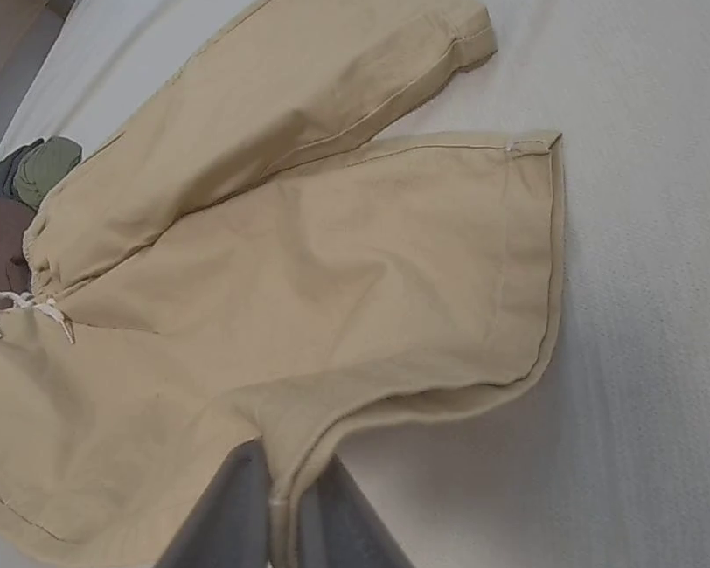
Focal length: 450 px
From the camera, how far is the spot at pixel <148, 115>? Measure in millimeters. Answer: 375 millimeters.
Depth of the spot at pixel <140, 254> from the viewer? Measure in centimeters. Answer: 27.8 centimeters.
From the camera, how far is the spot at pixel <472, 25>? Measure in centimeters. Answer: 21.2 centimeters.
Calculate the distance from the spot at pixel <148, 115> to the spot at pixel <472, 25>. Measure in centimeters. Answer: 30.5 centimeters.
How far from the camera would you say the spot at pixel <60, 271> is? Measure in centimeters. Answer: 31.8 centimeters.
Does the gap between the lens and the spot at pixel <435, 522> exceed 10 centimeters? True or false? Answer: True.
